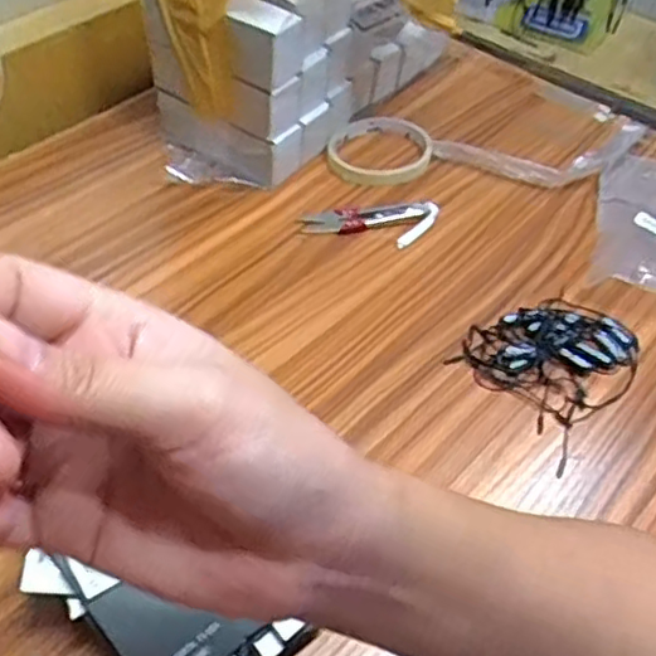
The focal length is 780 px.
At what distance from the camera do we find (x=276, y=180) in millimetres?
629

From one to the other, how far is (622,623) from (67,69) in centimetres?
60.0

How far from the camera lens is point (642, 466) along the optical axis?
0.477 meters

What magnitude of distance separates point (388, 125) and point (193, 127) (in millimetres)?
170

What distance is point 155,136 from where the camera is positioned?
652 millimetres

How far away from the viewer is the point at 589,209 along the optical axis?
632 millimetres

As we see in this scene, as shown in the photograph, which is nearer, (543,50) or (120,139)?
(120,139)

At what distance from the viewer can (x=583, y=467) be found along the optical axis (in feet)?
1.550

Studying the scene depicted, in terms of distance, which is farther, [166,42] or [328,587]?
[166,42]

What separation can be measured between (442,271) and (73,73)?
0.363m

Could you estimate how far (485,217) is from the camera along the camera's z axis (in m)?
0.621

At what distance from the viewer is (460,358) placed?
0.522m

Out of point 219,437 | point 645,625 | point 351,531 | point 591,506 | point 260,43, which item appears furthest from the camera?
point 260,43

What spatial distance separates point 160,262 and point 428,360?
0.210m

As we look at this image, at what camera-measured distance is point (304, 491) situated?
185 mm

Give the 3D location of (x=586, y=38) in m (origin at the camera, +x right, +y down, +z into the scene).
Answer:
(0.256, -0.289, 0.802)

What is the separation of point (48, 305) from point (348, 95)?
0.533 metres

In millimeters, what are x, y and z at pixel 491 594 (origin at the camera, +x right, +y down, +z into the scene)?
(51, 83, 243)

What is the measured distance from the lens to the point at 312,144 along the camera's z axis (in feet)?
2.124

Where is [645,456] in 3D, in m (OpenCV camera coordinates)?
(0.192, 0.078, 0.482)

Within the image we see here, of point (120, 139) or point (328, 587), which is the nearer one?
point (328, 587)

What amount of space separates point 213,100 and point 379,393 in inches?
10.60

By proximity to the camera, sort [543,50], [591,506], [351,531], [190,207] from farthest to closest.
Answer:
[543,50] → [190,207] → [591,506] → [351,531]
